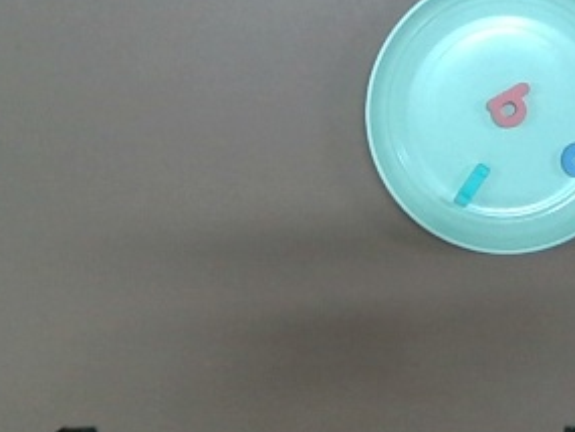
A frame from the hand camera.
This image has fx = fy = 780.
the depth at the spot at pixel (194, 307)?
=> about 0.607 m
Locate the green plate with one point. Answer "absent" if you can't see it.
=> (418, 37)
